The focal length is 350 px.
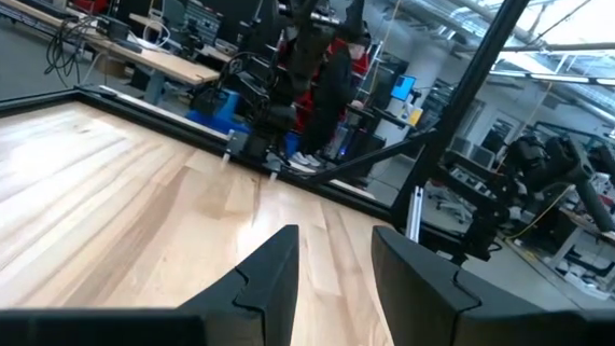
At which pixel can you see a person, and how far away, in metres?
(330, 73), 3.418 metres

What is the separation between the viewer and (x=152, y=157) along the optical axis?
0.581 meters

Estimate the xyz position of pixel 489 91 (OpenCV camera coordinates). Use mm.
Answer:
(2288, -1027, 4407)

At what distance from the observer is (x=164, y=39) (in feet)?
8.051

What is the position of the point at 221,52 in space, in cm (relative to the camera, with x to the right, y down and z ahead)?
(-76.2, -106.4, 310.3)

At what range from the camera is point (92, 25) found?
1694 mm

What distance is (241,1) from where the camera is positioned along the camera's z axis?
11.041 feet

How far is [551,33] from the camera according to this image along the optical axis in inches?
140.22

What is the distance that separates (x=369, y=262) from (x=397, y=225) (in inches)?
9.57

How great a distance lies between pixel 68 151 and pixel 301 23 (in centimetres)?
40.6

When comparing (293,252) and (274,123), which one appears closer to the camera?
(293,252)

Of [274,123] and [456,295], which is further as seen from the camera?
[274,123]

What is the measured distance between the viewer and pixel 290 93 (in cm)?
70.5

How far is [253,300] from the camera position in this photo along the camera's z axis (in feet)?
0.201

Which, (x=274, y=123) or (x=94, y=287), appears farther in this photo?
(x=274, y=123)

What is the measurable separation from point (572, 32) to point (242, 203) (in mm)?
4233

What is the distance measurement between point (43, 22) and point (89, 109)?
138.2 centimetres

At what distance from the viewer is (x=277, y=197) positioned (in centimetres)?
65.7
